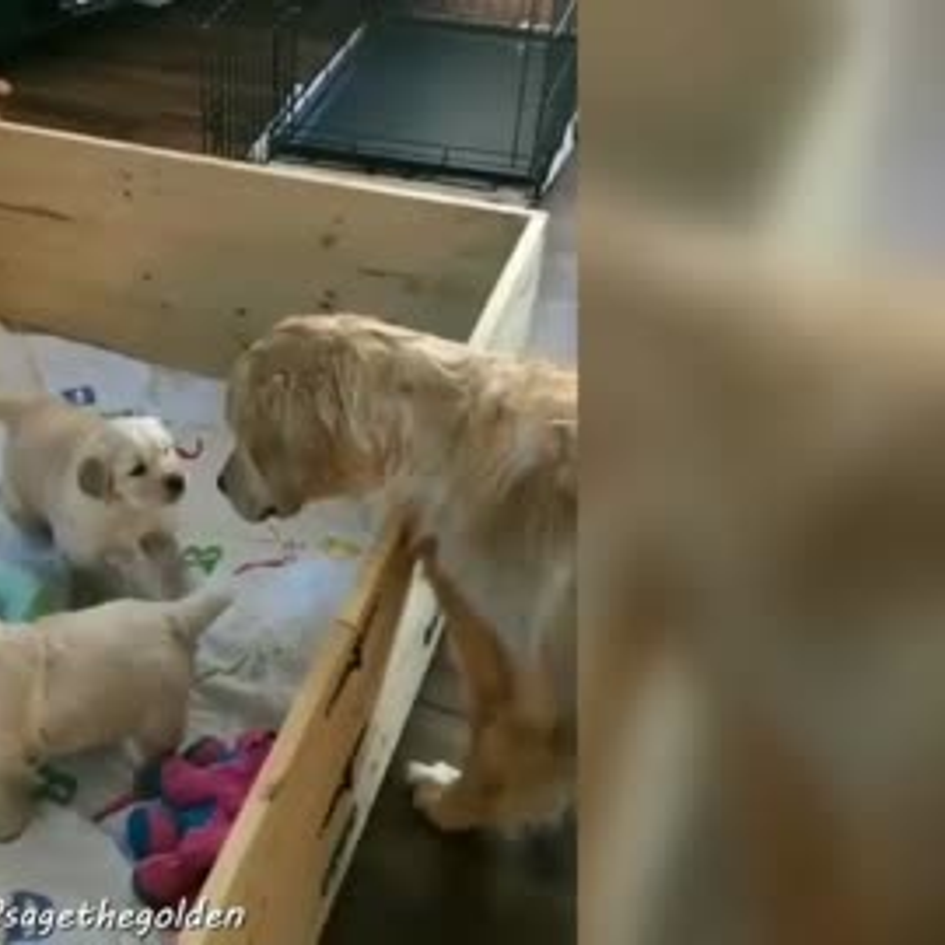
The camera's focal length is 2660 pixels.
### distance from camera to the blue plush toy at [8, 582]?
2.74 m.

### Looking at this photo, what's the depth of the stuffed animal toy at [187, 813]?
2.51 m.

